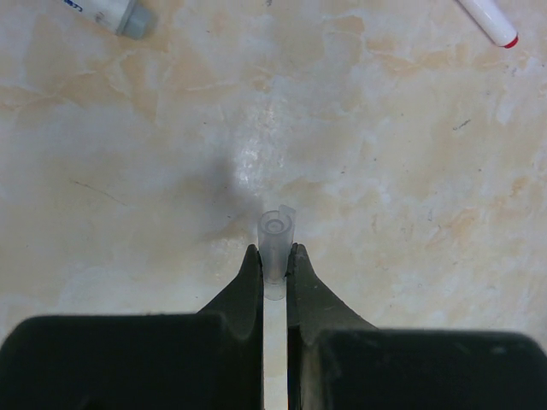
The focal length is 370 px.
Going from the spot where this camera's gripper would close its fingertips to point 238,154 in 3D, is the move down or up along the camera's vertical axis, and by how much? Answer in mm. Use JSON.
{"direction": "up", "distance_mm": 40}

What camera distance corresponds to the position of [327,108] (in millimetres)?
158

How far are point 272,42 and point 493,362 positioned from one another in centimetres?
13.3

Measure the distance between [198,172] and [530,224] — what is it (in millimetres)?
232

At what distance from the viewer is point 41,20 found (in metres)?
0.110

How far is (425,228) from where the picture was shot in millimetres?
208

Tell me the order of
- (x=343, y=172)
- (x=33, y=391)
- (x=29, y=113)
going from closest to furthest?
(x=33, y=391) < (x=29, y=113) < (x=343, y=172)

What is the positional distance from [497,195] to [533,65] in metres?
0.075

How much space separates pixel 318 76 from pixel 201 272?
0.096 m

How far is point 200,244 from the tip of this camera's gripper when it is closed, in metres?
0.034

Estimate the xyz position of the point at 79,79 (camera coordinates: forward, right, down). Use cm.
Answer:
(11.9, -6.3, -4.1)

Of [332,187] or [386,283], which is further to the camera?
[386,283]

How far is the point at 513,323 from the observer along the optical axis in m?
0.287

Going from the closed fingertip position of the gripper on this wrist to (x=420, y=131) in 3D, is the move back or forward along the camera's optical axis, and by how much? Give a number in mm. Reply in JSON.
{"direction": "forward", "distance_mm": 33}

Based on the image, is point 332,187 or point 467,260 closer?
point 332,187

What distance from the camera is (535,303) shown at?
0.956 ft

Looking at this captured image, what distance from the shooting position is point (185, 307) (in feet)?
0.539

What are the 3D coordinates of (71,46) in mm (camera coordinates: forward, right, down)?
(115, -63, -49)

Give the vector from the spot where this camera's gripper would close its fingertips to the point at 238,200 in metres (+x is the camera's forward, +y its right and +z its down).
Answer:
(0.007, -0.017, -0.021)

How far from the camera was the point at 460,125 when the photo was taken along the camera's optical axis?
0.191 metres

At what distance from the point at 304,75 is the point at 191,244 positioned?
83 millimetres

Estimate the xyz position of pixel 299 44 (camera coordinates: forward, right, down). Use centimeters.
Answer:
(14.3, 1.0, -6.2)

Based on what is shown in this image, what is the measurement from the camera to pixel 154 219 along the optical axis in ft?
0.475

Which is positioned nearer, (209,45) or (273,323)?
(273,323)

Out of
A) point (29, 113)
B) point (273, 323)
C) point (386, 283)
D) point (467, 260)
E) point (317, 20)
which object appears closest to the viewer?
point (273, 323)

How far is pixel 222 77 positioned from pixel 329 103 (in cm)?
4.8

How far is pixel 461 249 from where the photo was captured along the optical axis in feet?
0.748
